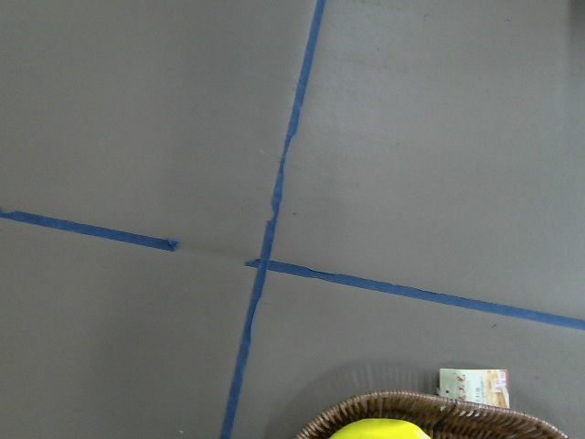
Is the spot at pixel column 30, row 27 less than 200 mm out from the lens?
no
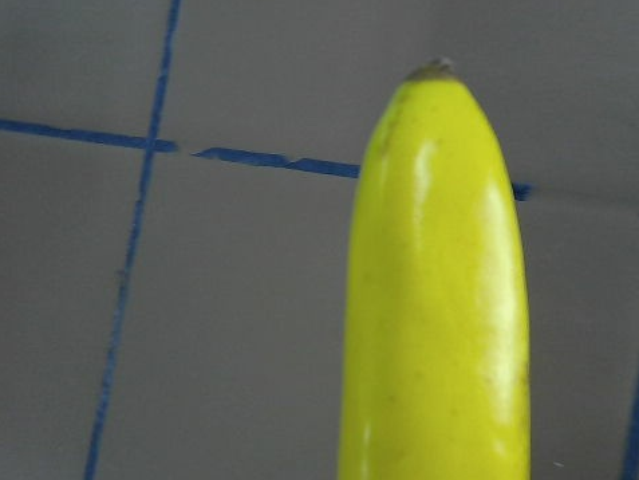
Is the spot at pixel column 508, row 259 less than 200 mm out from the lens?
yes
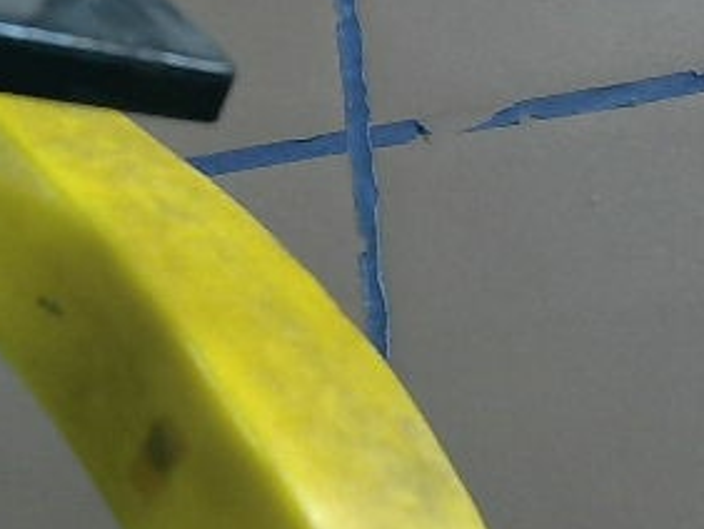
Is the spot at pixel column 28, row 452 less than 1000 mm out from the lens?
yes
